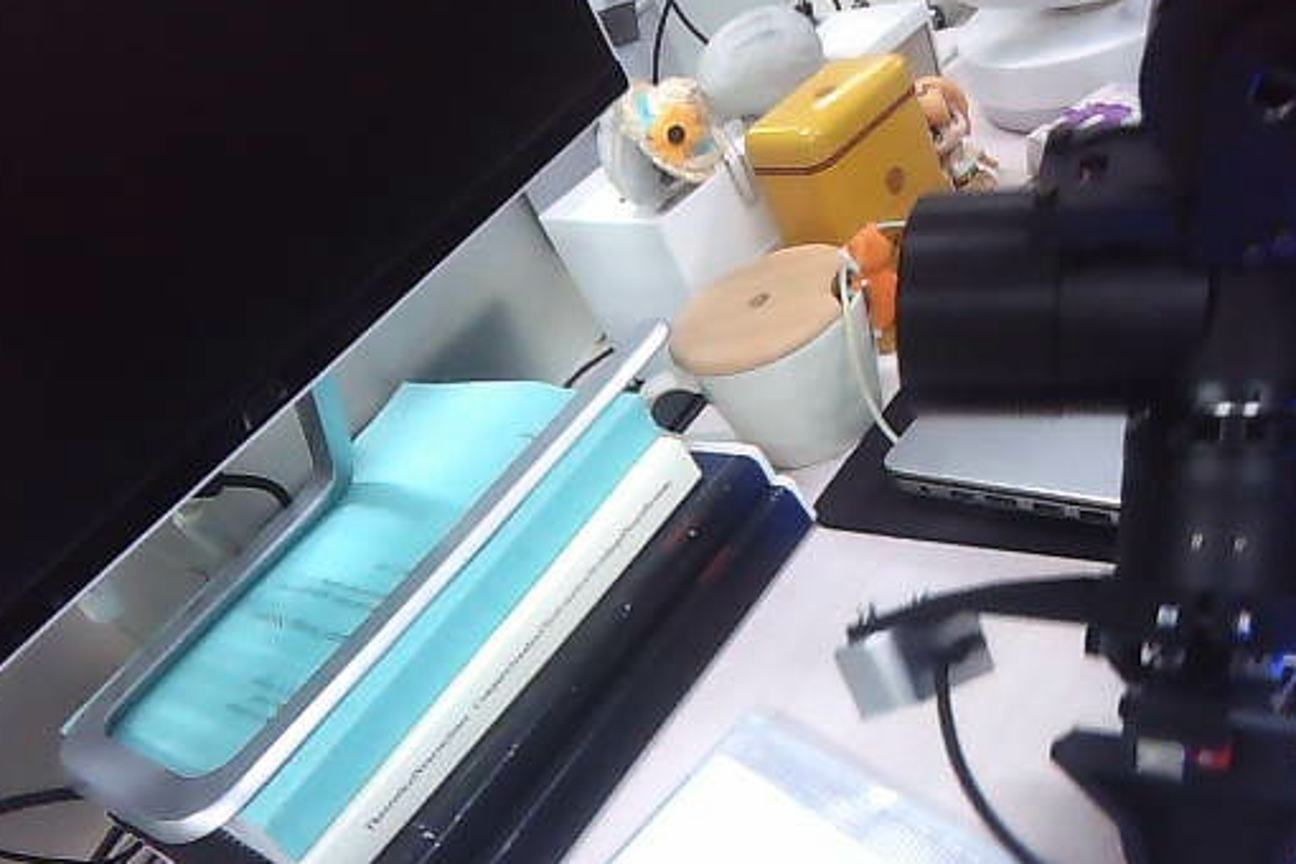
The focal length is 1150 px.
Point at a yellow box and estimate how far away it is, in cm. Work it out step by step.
Position in the image: (839, 151)
Endpoints: (763, 184), (924, 114)
Size in the image = √((924 − 763)² + (184 − 114)²) = 176 px
Actual size ≈ 9.2 cm
Distance = focal length × actual size / size in the image = 1150 × 9.2 / 176 = 60.1 cm
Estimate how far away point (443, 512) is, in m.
0.525
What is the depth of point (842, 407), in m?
0.582
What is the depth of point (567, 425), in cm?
53.1
